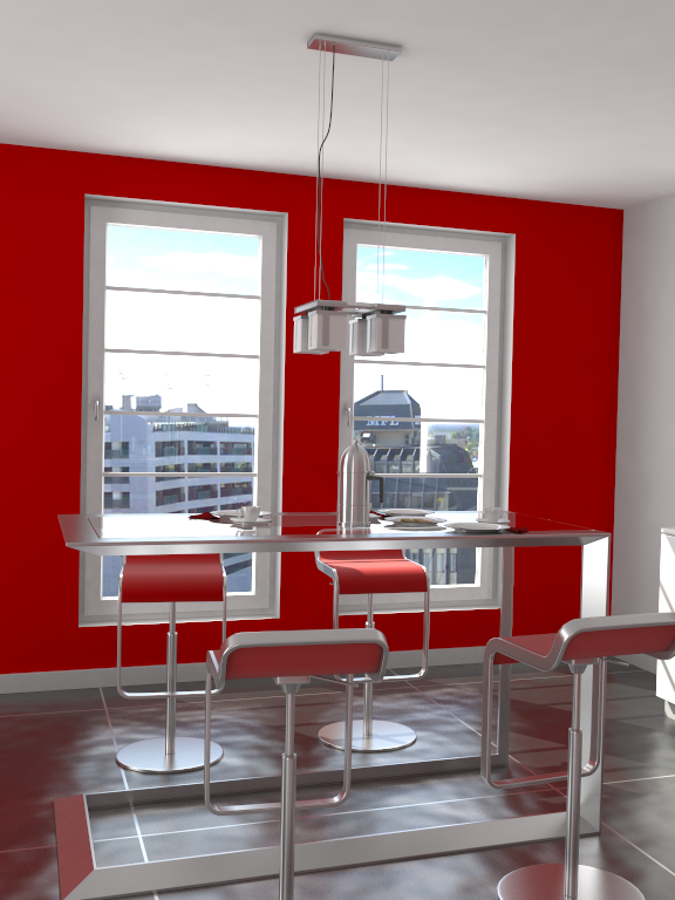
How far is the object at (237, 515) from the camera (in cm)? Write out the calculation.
Edges: (212, 514), (271, 516)
Physical size ≈ 20.7 cm
Apparent size = √((271 − 212)² + (516 − 514)²) = 59 px
Focal length ≈ 1040 px
Depth = focal length × physical size ÷ apparent size = 1040 × 20.7 ÷ 59 = 364.9 cm
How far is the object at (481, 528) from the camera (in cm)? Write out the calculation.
Edges: (446, 526), (508, 528)
Physical size ≈ 20.4 cm
Apparent size = √((508 − 446)² + (528 − 526)²) = 62 px
Depth = focal length × physical size ÷ apparent size = 1040 × 20.4 ÷ 62 = 342.2 cm
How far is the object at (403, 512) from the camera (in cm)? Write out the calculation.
Edges: (375, 511), (431, 512)
Physical size ≈ 20.8 cm
Apparent size = √((431 − 375)² + (512 − 511)²) = 56 px
Depth = focal length × physical size ÷ apparent size = 1040 × 20.8 ÷ 56 = 386.3 cm
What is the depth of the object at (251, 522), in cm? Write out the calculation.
Edges: (232, 522), (271, 522)
Physical size ≈ 13.1 cm
Apparent size = 271 − 232 = 39 px
Depth = focal length × physical size ÷ apparent size = 1040 × 13.1 ÷ 39 = 349.3 cm
